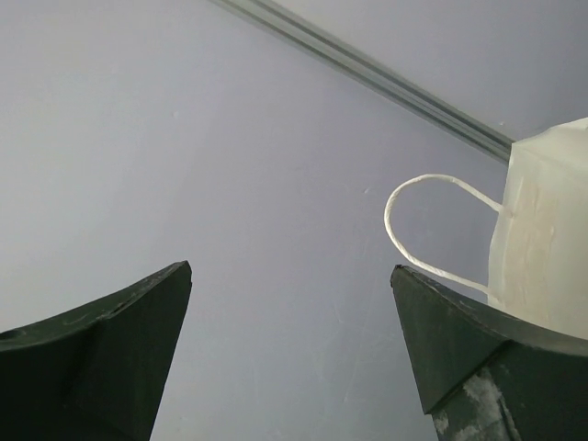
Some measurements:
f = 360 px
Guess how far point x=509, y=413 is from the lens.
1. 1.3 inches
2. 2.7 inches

2

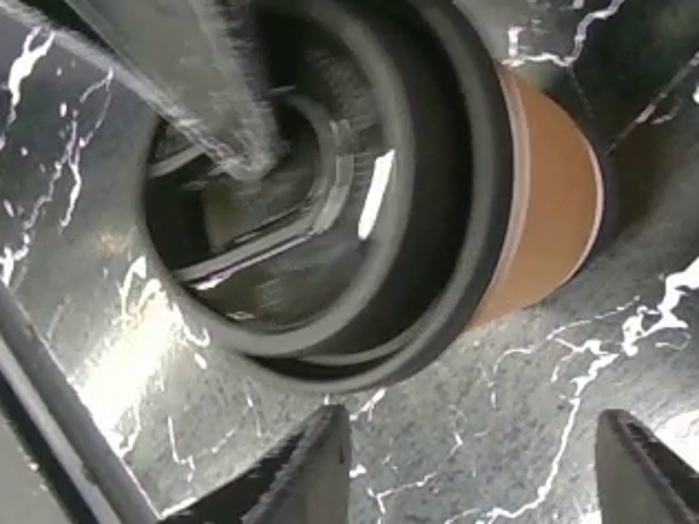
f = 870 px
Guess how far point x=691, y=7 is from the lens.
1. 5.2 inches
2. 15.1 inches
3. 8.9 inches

3

